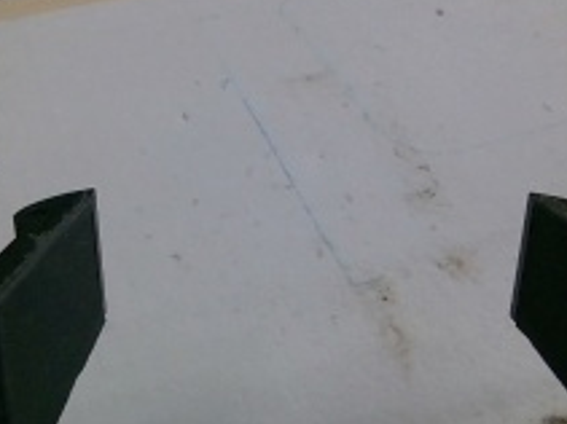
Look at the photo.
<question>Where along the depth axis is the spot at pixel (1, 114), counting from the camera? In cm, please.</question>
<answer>29.7 centimetres</answer>
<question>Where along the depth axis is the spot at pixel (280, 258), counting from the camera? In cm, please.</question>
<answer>23.7 centimetres</answer>
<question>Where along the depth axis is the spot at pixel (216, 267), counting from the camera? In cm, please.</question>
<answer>23.4 centimetres</answer>
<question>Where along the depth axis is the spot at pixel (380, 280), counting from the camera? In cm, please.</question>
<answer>23.2 centimetres</answer>
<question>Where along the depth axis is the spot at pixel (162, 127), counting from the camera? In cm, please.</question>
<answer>29.1 centimetres</answer>
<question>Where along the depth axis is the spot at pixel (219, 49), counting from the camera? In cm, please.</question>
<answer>33.8 centimetres</answer>
